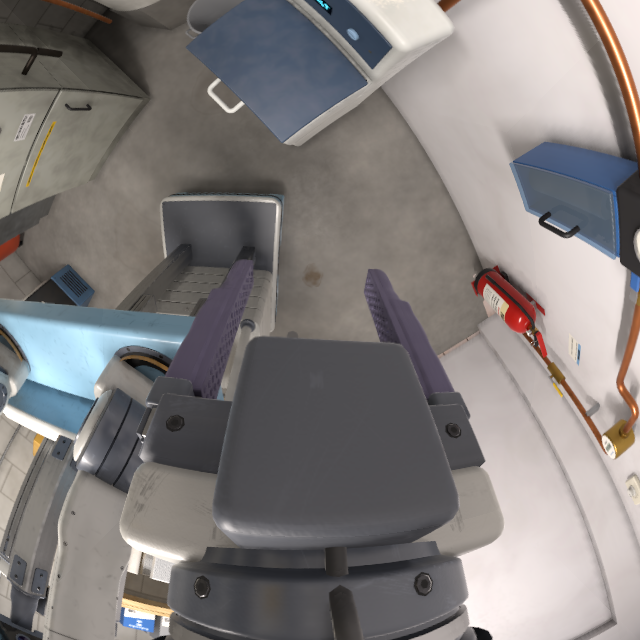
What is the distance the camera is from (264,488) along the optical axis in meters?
0.027

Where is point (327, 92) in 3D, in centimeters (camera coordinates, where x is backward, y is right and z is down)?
(-42.1, 1.5, -45.3)

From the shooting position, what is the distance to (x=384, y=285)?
14.6cm

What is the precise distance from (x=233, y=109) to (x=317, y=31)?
9.61 inches

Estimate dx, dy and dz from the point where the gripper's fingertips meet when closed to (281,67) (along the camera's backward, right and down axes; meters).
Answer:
(-0.218, -0.070, -0.474)

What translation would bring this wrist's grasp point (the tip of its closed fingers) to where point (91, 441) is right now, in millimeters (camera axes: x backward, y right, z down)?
(-10, -204, 139)

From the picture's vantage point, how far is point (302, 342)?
0.164 feet

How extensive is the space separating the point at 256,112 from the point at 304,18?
0.243 m

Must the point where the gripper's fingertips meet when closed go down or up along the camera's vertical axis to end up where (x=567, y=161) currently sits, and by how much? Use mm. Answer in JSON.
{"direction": "up", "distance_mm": 248}

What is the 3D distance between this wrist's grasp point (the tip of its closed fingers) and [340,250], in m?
1.293

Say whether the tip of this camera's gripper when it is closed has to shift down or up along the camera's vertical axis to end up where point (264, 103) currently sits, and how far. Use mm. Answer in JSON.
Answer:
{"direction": "up", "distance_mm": 408}

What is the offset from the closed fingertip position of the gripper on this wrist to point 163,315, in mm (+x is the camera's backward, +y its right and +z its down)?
(-138, -187, 21)

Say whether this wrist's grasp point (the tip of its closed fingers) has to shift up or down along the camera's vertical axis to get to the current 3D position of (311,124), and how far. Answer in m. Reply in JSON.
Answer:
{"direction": "up", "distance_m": 0.401}

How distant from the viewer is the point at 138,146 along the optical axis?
3.283 ft

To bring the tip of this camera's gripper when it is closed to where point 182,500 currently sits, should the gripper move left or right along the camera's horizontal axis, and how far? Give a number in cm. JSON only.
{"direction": "left", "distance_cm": 2.0}

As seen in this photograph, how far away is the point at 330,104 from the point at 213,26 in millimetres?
324

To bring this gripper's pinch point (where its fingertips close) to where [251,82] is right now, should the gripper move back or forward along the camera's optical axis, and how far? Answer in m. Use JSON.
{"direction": "forward", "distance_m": 0.233}

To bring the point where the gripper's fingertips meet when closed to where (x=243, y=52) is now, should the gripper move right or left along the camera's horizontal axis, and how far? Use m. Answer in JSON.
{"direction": "left", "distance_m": 0.148}

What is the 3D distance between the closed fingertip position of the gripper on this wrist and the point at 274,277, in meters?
1.110

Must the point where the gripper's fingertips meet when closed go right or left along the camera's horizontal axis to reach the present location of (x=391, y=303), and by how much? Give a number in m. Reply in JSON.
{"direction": "right", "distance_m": 0.040}
